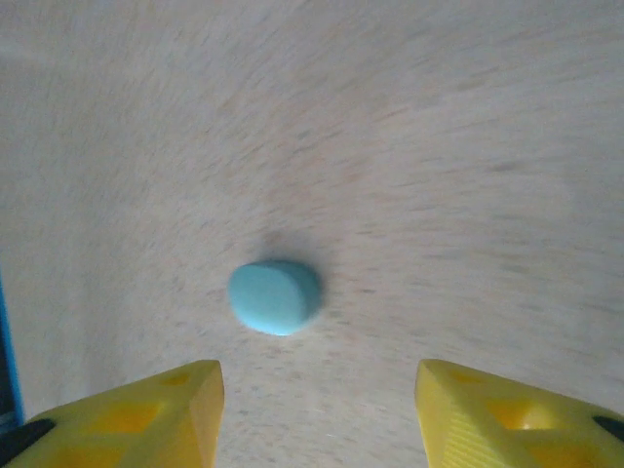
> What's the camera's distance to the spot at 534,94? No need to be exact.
15 centimetres.
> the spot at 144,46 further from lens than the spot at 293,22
yes
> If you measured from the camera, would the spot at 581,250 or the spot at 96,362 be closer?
The spot at 581,250 is closer to the camera.
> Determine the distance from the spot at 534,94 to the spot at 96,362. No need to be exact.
That's roughly 48 centimetres.
